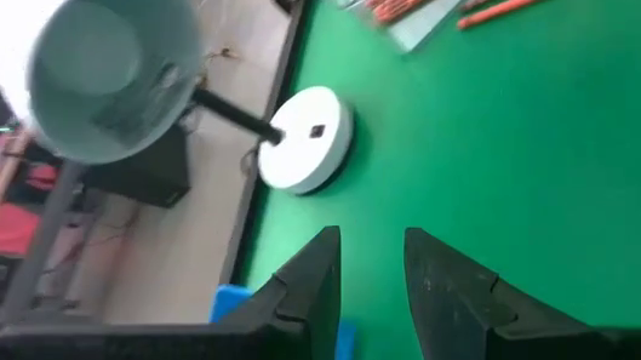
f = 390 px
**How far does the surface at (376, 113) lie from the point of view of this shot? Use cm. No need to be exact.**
42 cm.

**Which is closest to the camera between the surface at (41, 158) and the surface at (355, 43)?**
The surface at (355, 43).

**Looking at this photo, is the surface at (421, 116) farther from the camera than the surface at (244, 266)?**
No.

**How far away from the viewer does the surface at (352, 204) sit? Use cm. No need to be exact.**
40 cm.

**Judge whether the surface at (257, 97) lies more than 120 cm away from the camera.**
Yes.

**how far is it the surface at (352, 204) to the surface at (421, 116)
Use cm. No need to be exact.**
11 cm.

